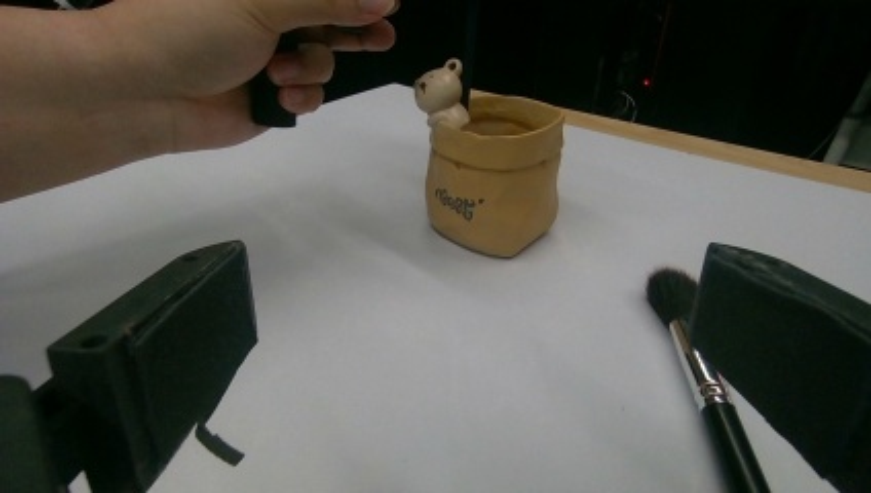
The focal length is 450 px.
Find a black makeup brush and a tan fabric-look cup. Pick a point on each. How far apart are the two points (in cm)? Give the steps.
Black makeup brush: at (672, 286), depth ~ 21.3 cm
Tan fabric-look cup: at (494, 159), depth ~ 23.4 cm
Offset across the image ~ 10.5 cm
Depth offset = 23.4 - 21.3 = 2.1 cm
Distance = sqrt(offset across the image**2 + depth offset**2) = sqrt(10.5**2 + 2.1**2) = 10.7 cm
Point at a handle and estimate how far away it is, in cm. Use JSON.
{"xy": [742, 467], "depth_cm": 14.6}
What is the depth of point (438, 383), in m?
0.20
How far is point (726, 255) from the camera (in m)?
0.08
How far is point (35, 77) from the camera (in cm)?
18.1
